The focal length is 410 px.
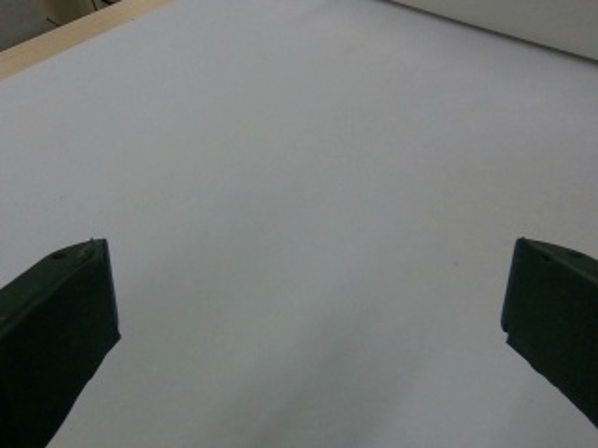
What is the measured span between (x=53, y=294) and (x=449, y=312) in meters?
0.169

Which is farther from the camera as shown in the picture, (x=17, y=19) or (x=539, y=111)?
(x=17, y=19)

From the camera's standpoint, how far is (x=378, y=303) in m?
0.193

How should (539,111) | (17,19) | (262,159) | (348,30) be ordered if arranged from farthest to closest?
(17,19), (348,30), (539,111), (262,159)

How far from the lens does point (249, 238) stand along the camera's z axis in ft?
0.709

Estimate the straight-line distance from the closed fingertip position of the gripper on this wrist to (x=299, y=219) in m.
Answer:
0.111

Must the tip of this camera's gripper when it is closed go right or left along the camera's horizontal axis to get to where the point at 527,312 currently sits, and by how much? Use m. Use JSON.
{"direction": "right", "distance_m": 0.047}

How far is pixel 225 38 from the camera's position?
35.2cm

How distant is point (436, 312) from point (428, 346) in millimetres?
17

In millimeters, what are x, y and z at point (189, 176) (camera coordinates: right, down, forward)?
(-67, -29, 245)

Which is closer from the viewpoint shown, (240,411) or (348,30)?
(240,411)

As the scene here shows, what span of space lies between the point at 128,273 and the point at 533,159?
0.244 m

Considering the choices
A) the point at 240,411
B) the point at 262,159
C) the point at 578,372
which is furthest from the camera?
the point at 262,159

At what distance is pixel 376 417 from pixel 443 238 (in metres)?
0.100

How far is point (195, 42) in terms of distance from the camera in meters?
0.348

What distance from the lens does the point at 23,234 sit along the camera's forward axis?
0.214 meters

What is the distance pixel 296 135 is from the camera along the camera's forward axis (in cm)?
26.9

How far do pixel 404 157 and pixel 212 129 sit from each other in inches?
5.02

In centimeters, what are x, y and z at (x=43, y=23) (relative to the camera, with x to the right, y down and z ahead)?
(-113.8, -89.8, 173.6)

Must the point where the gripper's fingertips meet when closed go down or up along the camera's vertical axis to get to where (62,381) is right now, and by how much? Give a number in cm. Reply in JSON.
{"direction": "down", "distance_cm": 2.0}

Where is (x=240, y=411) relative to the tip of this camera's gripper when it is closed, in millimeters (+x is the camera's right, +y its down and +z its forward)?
(-27, 68, 48)

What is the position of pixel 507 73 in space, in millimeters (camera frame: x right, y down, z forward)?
(156, -113, 311)

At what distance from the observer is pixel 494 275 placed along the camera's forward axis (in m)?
0.203

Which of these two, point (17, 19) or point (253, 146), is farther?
point (17, 19)

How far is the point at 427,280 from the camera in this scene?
20.1 centimetres

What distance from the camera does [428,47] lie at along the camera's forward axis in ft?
1.112

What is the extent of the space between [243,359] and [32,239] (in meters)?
0.137
